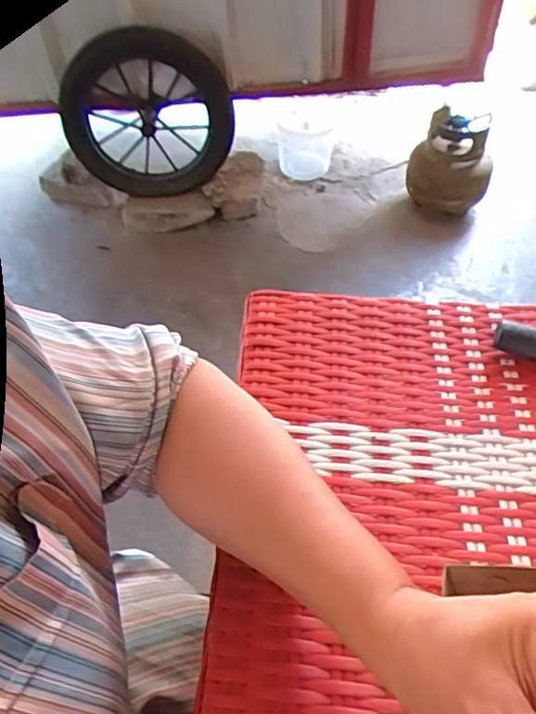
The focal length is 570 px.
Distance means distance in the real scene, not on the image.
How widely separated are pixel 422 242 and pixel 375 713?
1611 mm

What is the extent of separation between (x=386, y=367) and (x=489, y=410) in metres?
0.088

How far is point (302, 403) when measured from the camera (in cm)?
45.4

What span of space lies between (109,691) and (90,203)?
1630 millimetres

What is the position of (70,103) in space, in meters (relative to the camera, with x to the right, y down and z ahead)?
(-0.537, -0.687, 1.544)

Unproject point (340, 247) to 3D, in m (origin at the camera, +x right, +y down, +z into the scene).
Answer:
(0.219, -0.331, 1.717)

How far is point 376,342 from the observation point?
0.493 metres

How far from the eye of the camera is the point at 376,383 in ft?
1.535

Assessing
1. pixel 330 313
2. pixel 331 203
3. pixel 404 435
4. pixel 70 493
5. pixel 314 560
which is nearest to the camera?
pixel 314 560

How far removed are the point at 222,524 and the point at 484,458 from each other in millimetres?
211

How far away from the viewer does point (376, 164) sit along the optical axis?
1909 millimetres

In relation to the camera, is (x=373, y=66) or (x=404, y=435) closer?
(x=404, y=435)

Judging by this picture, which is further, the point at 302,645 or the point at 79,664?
the point at 302,645

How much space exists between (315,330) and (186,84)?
1207 mm

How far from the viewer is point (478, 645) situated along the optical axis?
0.222 meters

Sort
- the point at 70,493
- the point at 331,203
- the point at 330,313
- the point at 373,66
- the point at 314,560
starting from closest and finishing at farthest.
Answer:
the point at 314,560, the point at 70,493, the point at 330,313, the point at 373,66, the point at 331,203

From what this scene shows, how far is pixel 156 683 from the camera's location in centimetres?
48.1

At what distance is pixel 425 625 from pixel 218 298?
54.51 inches

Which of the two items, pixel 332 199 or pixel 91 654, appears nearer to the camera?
pixel 91 654

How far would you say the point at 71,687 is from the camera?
289 mm

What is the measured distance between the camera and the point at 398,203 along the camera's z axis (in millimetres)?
1783

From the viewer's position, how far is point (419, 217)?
178.5 centimetres

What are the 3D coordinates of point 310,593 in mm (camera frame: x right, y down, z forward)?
(22, 122, 294)
